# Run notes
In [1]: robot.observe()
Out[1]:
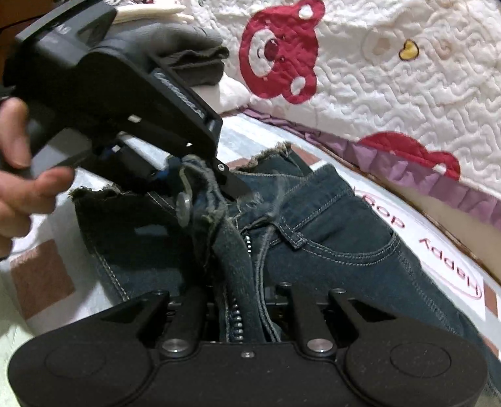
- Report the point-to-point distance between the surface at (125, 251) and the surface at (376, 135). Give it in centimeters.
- roughly 39.8cm
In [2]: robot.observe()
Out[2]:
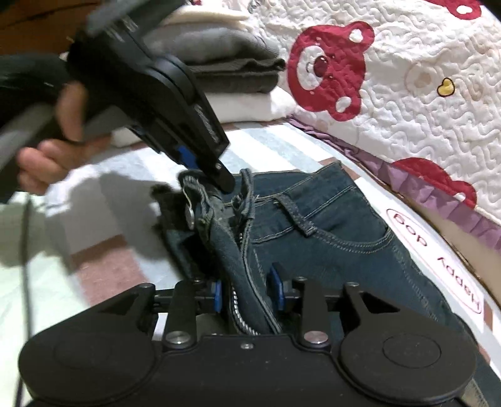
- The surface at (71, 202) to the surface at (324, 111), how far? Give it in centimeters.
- I'd say 48.6cm.
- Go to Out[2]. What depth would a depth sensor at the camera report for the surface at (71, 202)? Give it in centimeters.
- Approximately 19.7cm.
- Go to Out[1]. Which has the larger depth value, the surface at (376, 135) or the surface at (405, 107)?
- The surface at (376, 135) is the more distant one.
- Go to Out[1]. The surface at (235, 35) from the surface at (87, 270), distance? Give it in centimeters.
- My estimate is 55.9cm.
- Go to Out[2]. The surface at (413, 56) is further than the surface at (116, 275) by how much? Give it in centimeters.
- About 10.1cm further away.
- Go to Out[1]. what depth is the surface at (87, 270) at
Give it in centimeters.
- It's 15.7cm away.
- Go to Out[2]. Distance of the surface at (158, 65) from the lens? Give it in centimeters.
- Approximately 9.8cm.
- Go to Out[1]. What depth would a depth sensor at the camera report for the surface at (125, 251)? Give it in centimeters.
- 14.6cm from the camera.
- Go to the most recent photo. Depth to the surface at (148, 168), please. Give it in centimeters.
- Roughly 26.7cm.
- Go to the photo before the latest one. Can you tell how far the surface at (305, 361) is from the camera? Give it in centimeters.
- 4.9cm or so.
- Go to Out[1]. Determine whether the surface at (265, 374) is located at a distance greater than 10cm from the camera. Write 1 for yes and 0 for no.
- 0
